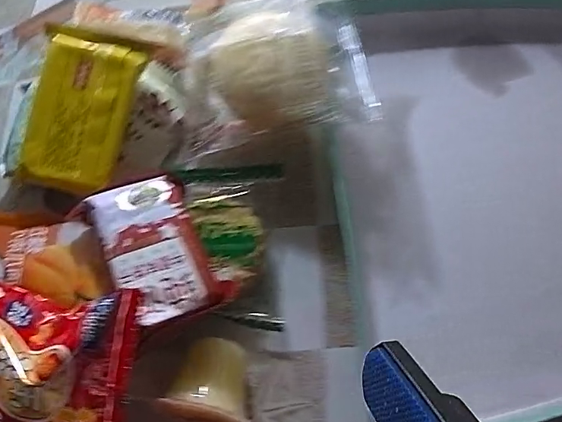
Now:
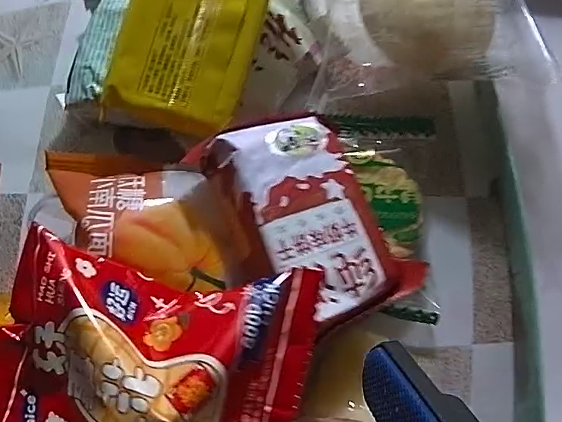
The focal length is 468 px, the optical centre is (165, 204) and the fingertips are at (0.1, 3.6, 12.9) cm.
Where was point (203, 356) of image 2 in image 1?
[59, 346]
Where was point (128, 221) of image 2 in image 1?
[32, 260]
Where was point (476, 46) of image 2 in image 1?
[304, 101]
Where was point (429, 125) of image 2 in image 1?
[279, 169]
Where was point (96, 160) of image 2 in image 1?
[19, 217]
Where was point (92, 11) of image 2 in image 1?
[23, 96]
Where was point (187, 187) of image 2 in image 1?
[77, 234]
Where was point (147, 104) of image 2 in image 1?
[48, 175]
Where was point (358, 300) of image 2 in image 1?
[182, 310]
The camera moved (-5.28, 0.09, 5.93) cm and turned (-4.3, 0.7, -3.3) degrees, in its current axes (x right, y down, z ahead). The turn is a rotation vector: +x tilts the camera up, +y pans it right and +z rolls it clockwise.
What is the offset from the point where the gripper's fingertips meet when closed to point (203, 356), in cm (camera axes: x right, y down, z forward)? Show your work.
In image 1: (59, 346)
Lens distortion: small
Without the rotation = (59, 346) rotated by (4.3, -0.7, 3.3) degrees = (48, 302)
Shift in x = 48 - 203 = -155 px
Pixels from centre = 48 - 165 = -117 px
Depth = (focal length * move right - pixels from centre * move ahead) / shift = (468 * (-5.28) - (-117) * 5.93) / (-155) = (-2471.04 - (-693.81)) / (-155) = -1777.23 / (-155) = 11.5 cm
Right of the camera: about 1.0 cm
Down from the camera: about 3.9 cm
Offset = (right, down, depth) - fingertips = (1.0, 3.9, 11.5) - (0.1, 3.6, 12.9) = (0.9, 0.3, -1.4) cm
If I closed now, would that point be between the fingertips? yes
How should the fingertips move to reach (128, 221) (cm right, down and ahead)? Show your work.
In image 1: (32, 260)
Lens distortion: small
Without the rotation = (32, 260) rotated by (4.3, -0.7, 3.3) degrees = (25, 217)
Shift in x = 25 - 128 = -103 px
Pixels from centre = 25 - 165 = -140 px
Depth = (focal length * move right - pixels from centre * move ahead) / shift = (468 * (-5.28) - (-140) * 5.93) / (-103) = (-2471.04 - (-830.2)) / (-103) = -1640.84 / (-103) = 15.9 cm
Right of the camera = (x - centre x) * depth / focal length = (128 - 165) * 15.9 / 468 = -1.3 cm
Down from the camera = (y - centre y) * depth / focal length = (221 - 204) * 15.9 / 468 = 0.6 cm
Offset = (right, down, depth) - fingertips = (-1.3, 0.6, 15.9) - (0.1, 3.6, 12.9) = (-1.4, -3.0, 3.0) cm
If I closed now, would that point be between the fingertips? no
